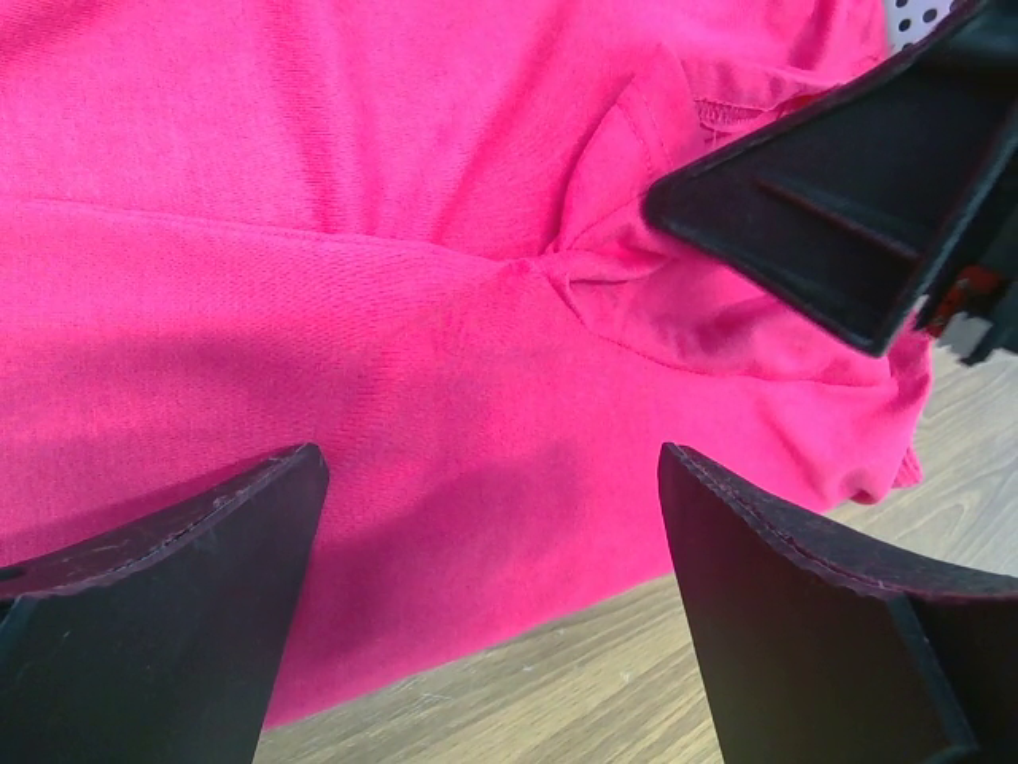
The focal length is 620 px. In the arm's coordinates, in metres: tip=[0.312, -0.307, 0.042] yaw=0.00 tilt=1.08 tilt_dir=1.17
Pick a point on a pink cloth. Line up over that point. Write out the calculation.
Pink cloth: at (344, 226)
Where the gripper would land: (442, 455)
Error right in the picture ≈ -0.028 m
Error up in the picture ≈ 0.058 m
Picture right, in the arm's axes = (cos(yaw), sin(yaw)) = (cos(0.00), sin(0.00)) = (1.000, 0.000)
Picture up, in the arm's axes = (-sin(yaw), cos(yaw)) = (0.000, 1.000)
Move = error right · picture right + error up · picture up = -0.028 · (1.000, 0.000) + 0.058 · (0.000, 1.000) = (-0.028, 0.058) m
New position = tip + move = (0.312, -0.307) + (-0.028, 0.058) = (0.284, -0.249) m
Length of the move = √((-0.028)² + 0.058²) = 0.064 m
Lined up before moving (within 0.02 m)? 0.064 ≥ 0.02, so no
